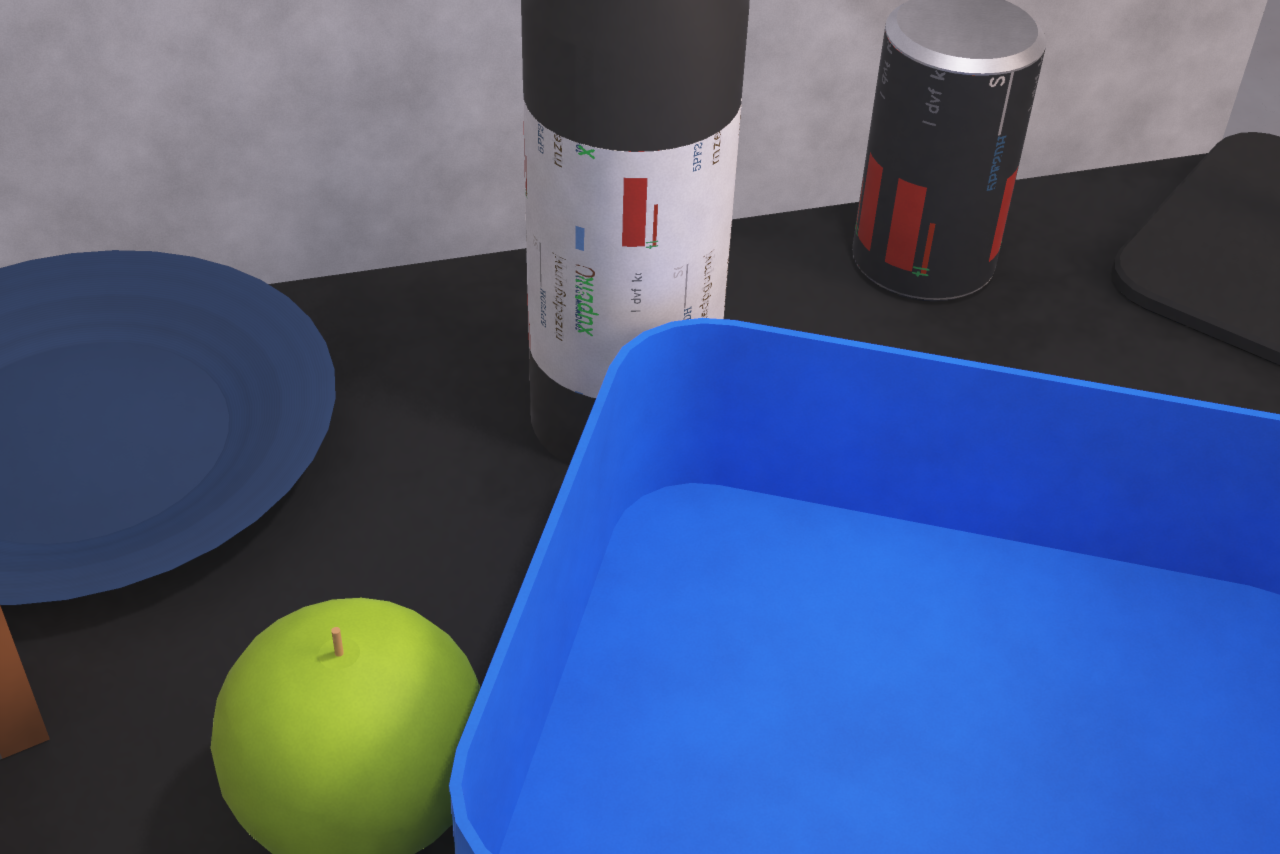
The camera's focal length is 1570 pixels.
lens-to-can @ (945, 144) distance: 64.9 centimeters
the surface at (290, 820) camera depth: 44.3 centimeters
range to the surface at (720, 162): 53.9 centimeters
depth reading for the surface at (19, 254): 91.0 centimeters
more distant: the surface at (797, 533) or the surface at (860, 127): the surface at (860, 127)
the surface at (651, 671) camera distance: 54.4 centimeters
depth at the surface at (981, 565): 58.6 centimeters
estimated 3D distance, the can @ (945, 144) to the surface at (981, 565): 18.0 centimeters
